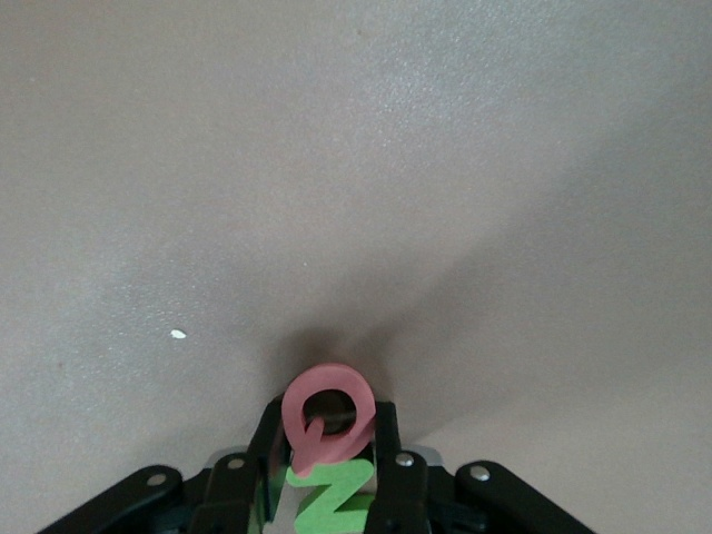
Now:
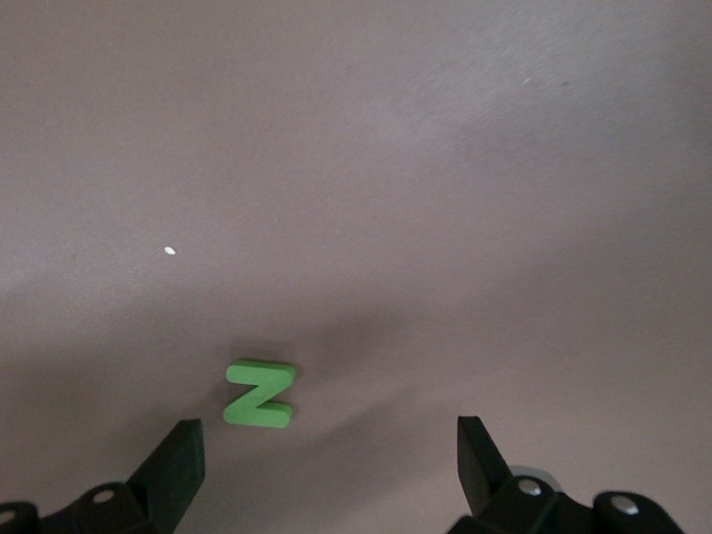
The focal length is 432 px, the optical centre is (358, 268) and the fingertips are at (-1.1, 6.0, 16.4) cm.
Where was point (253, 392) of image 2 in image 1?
[326, 493]
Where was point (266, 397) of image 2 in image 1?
[345, 497]
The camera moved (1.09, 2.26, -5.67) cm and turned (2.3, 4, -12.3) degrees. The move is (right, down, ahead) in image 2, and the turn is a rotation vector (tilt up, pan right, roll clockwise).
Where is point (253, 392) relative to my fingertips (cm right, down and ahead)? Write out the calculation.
Match in image 1: (326, 493)
Lens distortion: small
Corrected for the turn = (326, 493) rotated by (-2.3, -4, 12.3) degrees = (244, 502)
Parallax in y = 502 - 392 = 110 px
Pixels from centre = 502 - 268 = 234 px
Depth = (focal length * move down - pixels from centre * move ahead) / parallax = (432 * 2.26 - 234 * (-5.67)) / 110 = (976.32 - (-1326.78)) / 110 = 2303.1 / 110 = 20.9 cm
Right of the camera = (x - centre x) * depth / focal length = (253 - 358) * 20.9 / 432 = -5.1 cm
Down from the camera = (y - centre y) * depth / focal length = (392 - 268) * 20.9 / 432 = 6.0 cm
Offset = (right, down, depth) - fingertips = (-5.1, 6.0, 20.9) - (-1.1, 6.0, 16.4) = (-4.0, 0.0, 4.5) cm
Between the fingers? no
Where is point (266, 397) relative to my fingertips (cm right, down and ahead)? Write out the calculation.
Match in image 1: (345, 497)
Lens distortion: small
Corrected for the turn = (345, 497) rotated by (-2.3, -4, 12.3) degrees = (262, 510)
Parallax in y = 510 - 397 = 113 px
Pixels from centre = 510 - 268 = 242 px
Depth = (focal length * move down - pixels from centre * move ahead) / parallax = (432 * 2.26 - 242 * (-5.67)) / 113 = (976.32 - (-1372.14)) / 113 = 2348.46 / 113 = 20.8 cm
Right of the camera = (x - centre x) * depth / focal length = (266 - 358) * 20.8 / 432 = -4.4 cm
Down from the camera = (y - centre y) * depth / focal length = (397 - 268) * 20.8 / 432 = 6.2 cm
Offset = (right, down, depth) - fingertips = (-4.4, 6.2, 20.8) - (-1.1, 6.0, 16.4) = (-3.3, 0.2, 4.4) cm
Between the fingers? no
